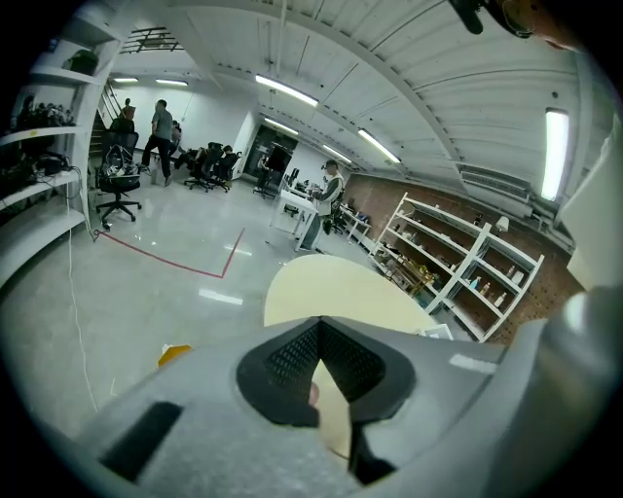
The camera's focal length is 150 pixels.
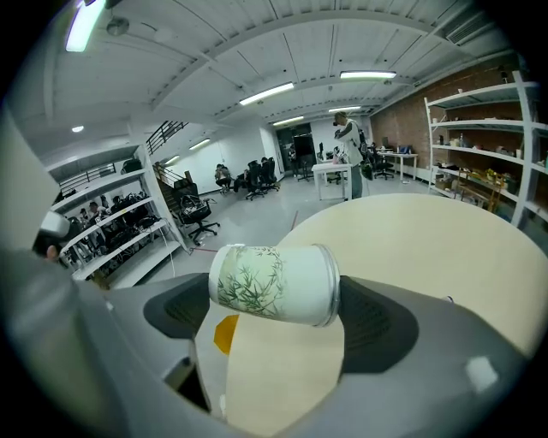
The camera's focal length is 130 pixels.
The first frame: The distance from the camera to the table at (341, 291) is 0.63 meters.
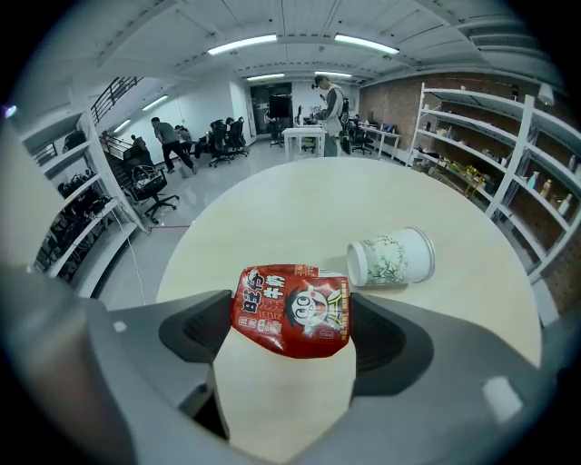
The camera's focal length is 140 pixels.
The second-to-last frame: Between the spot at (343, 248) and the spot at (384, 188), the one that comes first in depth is the spot at (343, 248).
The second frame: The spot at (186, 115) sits 2.40 meters from the camera.
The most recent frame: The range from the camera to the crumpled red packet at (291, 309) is 0.08 meters.
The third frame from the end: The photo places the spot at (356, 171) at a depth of 6.28 meters.
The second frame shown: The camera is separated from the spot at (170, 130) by 3.89 meters.
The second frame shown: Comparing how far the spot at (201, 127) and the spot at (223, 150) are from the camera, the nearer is the spot at (201, 127).
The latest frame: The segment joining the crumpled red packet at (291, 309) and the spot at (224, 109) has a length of 5.41 meters.
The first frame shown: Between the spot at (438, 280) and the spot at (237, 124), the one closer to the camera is the spot at (438, 280).
